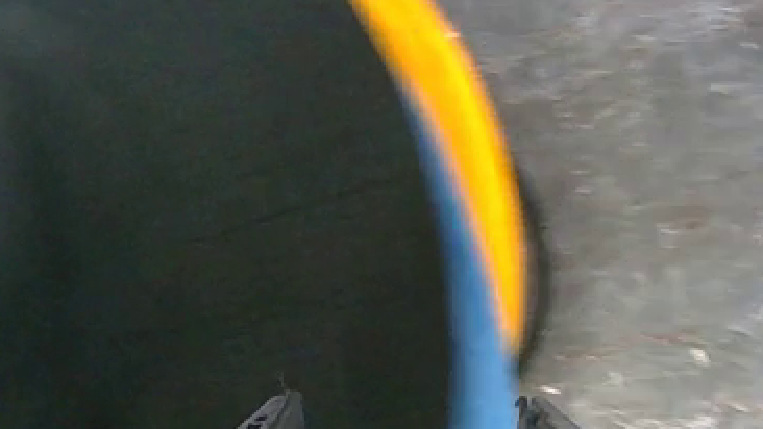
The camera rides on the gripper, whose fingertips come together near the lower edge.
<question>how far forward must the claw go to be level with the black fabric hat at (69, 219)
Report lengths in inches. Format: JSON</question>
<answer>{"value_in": 3}</answer>
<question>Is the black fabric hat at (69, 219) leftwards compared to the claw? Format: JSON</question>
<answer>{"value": true}</answer>
